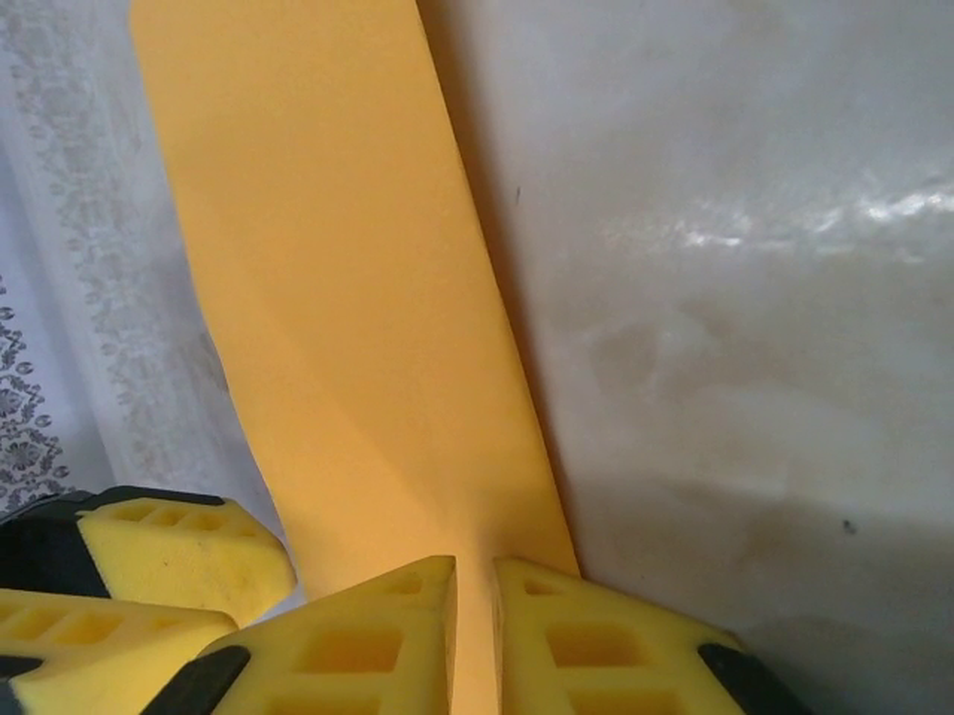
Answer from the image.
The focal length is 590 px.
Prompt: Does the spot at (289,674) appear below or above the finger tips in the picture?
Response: Below

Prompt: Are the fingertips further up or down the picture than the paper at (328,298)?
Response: Down

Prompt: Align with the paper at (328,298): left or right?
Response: Left

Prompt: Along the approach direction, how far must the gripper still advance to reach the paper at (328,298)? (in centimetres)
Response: Approximately 3.4 centimetres

